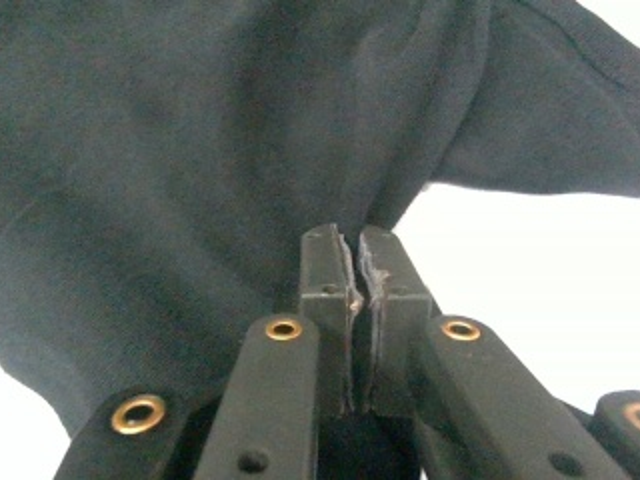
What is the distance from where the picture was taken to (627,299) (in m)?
0.104

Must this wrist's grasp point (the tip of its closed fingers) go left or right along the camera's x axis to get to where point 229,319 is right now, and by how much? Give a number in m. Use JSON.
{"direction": "left", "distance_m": 0.025}

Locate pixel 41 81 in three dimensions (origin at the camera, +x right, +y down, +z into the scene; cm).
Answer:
(-9.9, -5.6, 14.9)

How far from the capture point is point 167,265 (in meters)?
0.105

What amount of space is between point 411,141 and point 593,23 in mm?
63

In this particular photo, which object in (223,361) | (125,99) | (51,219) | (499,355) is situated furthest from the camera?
(125,99)

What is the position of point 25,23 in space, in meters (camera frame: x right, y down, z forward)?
(-0.113, -0.083, 0.160)

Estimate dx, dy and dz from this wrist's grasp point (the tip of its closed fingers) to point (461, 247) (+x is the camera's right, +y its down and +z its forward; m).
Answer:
(0.032, -0.005, 0.000)

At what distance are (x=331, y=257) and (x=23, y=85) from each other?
0.138m

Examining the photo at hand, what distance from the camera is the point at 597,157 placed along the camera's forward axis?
97 millimetres

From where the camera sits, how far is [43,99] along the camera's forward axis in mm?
145

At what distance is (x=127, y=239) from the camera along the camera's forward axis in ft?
0.361

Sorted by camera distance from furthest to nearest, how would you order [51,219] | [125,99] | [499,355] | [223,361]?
[125,99], [51,219], [223,361], [499,355]

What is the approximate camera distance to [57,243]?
111 millimetres

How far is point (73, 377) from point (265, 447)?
0.067m

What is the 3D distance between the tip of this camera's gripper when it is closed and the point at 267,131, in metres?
0.042

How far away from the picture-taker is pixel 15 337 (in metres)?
0.099

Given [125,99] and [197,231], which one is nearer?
[197,231]

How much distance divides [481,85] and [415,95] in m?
0.018

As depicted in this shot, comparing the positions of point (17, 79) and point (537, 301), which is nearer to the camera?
point (537, 301)

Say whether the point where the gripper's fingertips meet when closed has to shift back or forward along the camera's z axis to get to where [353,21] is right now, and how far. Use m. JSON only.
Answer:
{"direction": "forward", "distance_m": 0.025}

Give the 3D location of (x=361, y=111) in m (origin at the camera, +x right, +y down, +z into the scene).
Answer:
(0.011, -0.034, 0.115)

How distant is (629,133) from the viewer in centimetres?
9.9

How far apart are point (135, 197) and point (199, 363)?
0.051m

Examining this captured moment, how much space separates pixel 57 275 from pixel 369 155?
8.3cm

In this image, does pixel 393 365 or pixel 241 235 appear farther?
pixel 241 235

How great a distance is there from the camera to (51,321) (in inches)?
3.90
